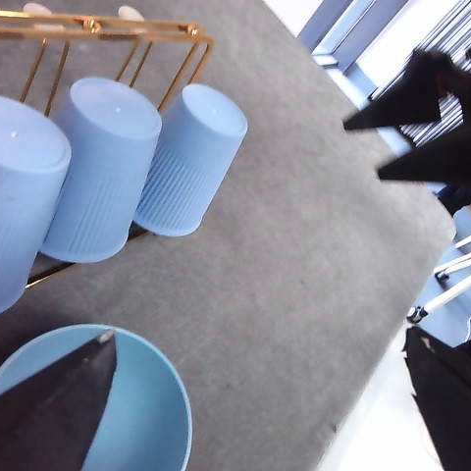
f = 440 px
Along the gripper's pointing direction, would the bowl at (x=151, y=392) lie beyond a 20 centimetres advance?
No
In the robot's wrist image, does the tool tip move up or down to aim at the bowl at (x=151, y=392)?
Down
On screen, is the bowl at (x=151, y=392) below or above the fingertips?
Below
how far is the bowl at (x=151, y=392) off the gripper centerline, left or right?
Left 7.6 centimetres
